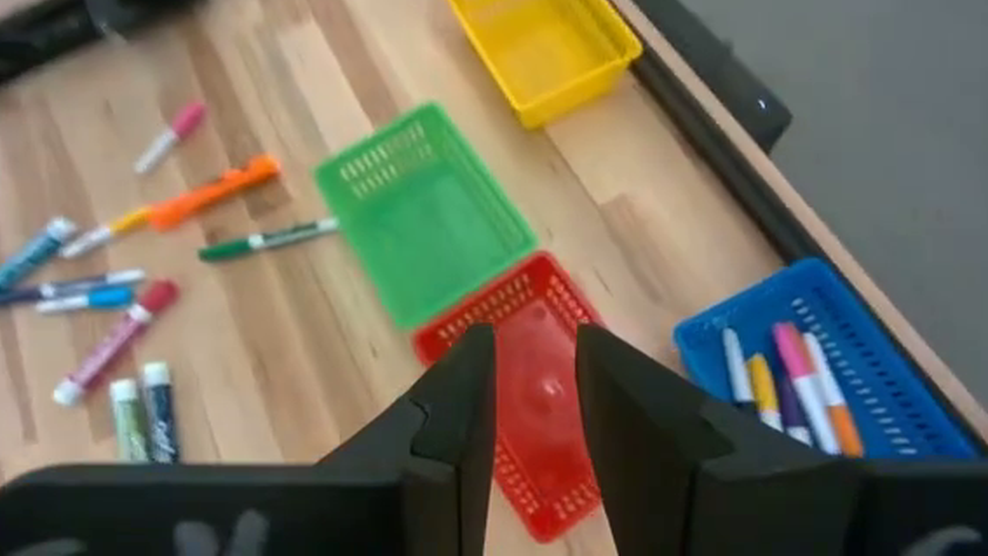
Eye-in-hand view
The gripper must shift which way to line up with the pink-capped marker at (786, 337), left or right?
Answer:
Right.
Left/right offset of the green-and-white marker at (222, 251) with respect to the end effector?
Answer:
23.2 cm to the left.
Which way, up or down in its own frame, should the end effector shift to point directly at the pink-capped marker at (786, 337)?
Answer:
Down.
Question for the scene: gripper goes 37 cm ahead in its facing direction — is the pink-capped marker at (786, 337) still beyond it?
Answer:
No.
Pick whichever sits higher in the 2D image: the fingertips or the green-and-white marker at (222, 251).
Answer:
The green-and-white marker at (222, 251).
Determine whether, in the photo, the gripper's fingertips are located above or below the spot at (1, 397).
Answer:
Above.
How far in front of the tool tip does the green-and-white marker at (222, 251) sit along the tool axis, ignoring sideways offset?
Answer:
~35.1 cm.
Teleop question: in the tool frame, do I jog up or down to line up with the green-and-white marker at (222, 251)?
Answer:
Down.
